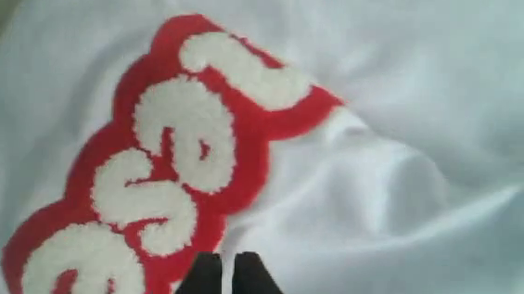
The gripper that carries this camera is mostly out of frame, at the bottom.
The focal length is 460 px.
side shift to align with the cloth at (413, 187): right 7.5cm
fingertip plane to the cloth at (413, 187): 6.4cm
